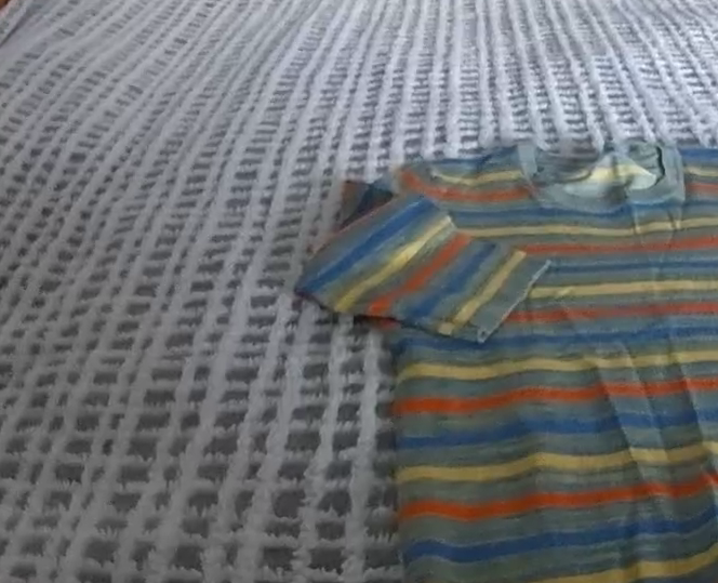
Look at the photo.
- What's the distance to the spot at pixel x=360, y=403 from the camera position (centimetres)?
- 41.1 cm
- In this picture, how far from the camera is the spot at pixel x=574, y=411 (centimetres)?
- 37.2 cm
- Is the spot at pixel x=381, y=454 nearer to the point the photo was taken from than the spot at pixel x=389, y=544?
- no
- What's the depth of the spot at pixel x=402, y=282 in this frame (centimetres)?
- 48.8 cm
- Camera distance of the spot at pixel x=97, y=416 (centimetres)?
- 44.4 cm
